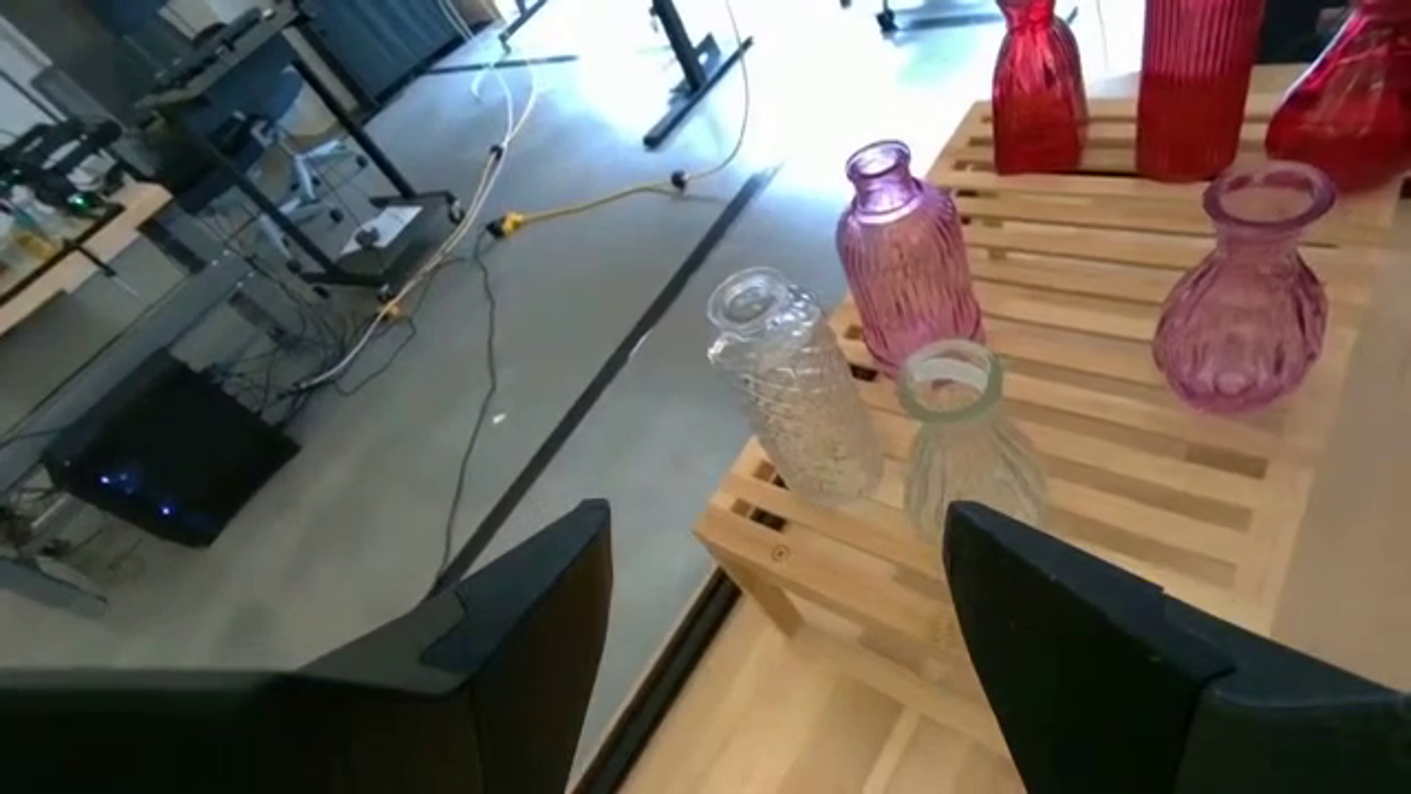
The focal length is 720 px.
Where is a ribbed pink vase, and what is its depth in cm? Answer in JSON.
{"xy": [898, 223], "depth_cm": 33.5}
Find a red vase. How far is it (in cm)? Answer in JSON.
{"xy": [1339, 129], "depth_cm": 35.2}
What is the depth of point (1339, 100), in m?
0.349
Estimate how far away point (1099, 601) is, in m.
0.072
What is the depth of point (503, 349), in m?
2.430
